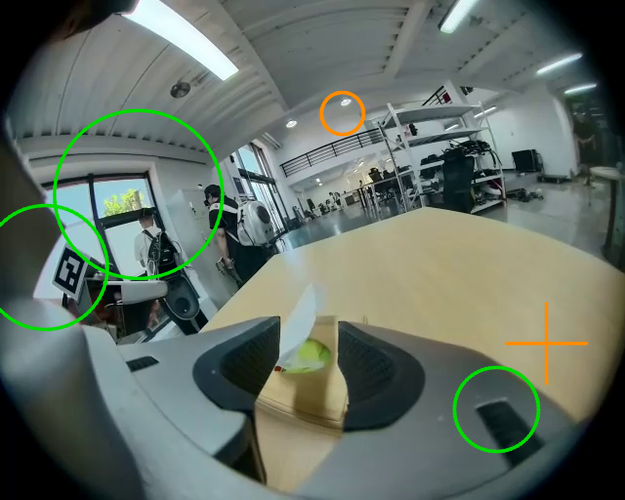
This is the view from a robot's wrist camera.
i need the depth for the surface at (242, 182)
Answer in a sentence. The camera depth at the surface at (242, 182) is 3.45 metres.
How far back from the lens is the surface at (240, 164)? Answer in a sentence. From the viewpoint of this photo, the surface at (240, 164) is 3.74 metres away.
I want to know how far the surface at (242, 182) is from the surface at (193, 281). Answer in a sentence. In the real scene, the surface at (242, 182) and the surface at (193, 281) are separated by 2.81 metres, point to point.
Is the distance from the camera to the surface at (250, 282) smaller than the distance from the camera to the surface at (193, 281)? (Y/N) Y
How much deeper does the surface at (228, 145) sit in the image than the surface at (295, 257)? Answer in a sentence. The distance from the camera to the surface at (228, 145) exceeds that to the surface at (295, 257) by 1.41 metres.
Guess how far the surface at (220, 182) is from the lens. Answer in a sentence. Along the camera's viewing axis, the surface at (220, 182) is 2.68 metres out.
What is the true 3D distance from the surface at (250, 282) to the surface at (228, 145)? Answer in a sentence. The estimated distance from the surface at (228, 145) to the surface at (250, 282) is 2.84 metres.
